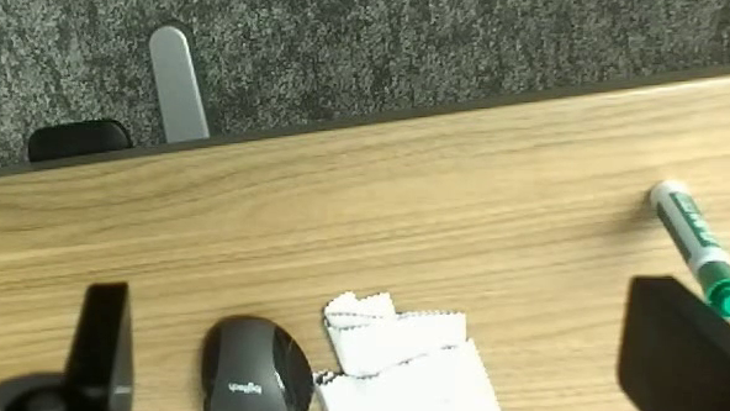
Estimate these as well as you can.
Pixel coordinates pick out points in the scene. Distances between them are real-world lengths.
(1) Determine the distance from point 522,69 to point 83,259. Roughly is fine. Write numbers in words.
Solution: eighty-four centimetres
(2) I'd like the distance from the camera to the mouse. Roughly is fine. Write numbers in words.
Solution: fifty-five centimetres
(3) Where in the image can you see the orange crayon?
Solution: not found
(4) please estimate depth for point 444,84
Roughly is fine. Write numbers in words.
Solution: one hundred thirty centimetres
